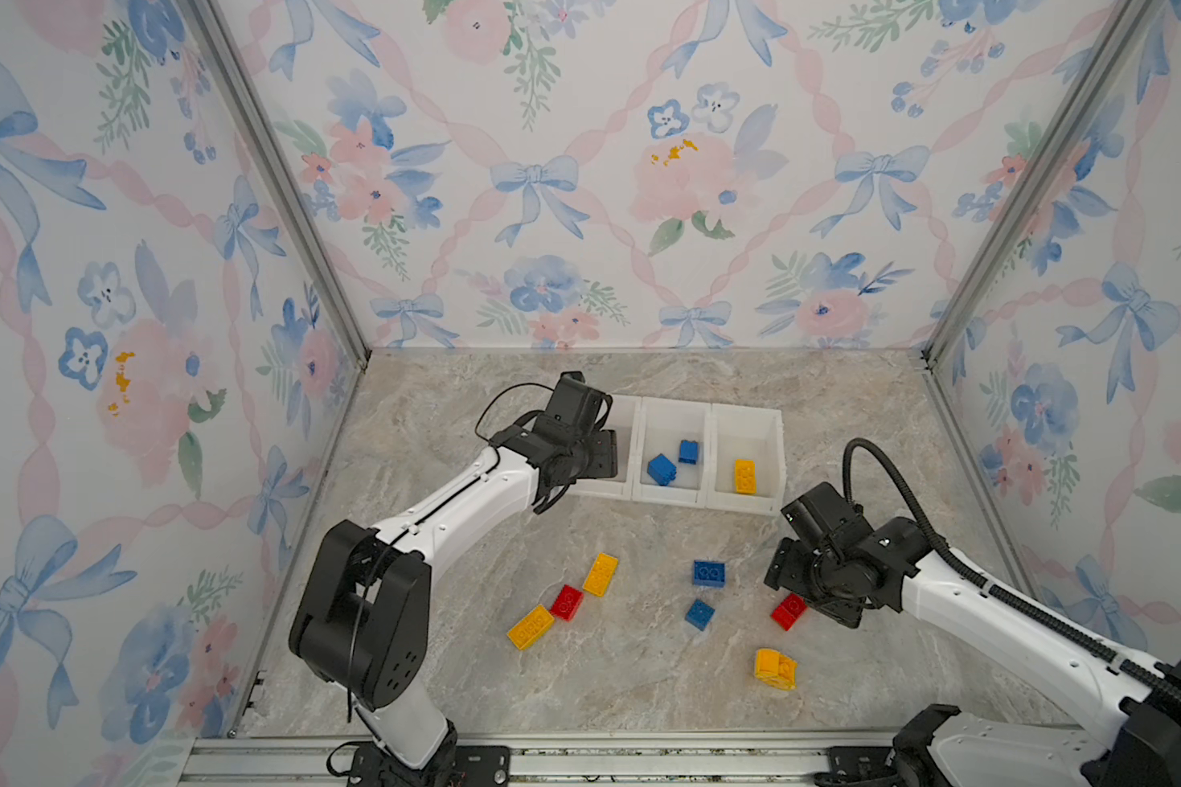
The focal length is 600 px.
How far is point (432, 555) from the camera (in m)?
0.48
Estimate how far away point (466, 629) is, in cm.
87.6
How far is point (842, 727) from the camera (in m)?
0.80
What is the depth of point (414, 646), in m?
0.48
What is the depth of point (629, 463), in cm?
97.5
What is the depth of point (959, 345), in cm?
120.2
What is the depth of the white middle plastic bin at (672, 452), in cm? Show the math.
Endpoints: (668, 505), (676, 400)
Physical size ≈ 18.7 cm
Apparent size = √((676 − 668)² + (505 − 400)²) = 105 px
Depth = focal length × physical size / apparent size = 600 × 18.7 / 105 = 106.9 cm
